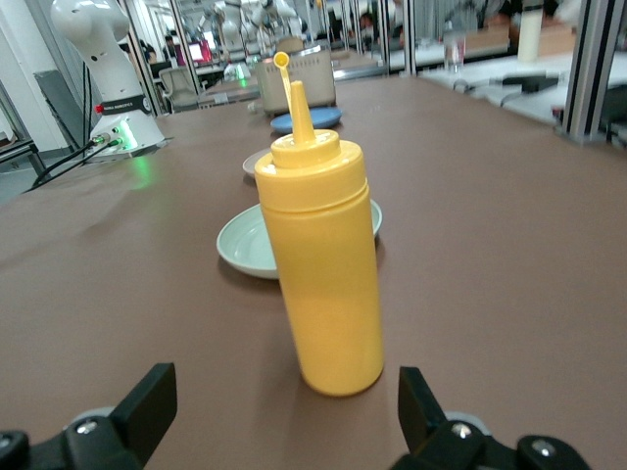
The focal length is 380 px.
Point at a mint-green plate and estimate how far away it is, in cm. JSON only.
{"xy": [242, 242], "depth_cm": 47.2}
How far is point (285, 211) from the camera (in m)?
0.190
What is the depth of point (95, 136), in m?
1.041
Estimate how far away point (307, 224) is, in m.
0.190
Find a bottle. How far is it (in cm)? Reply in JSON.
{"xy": [312, 185], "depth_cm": 18.3}
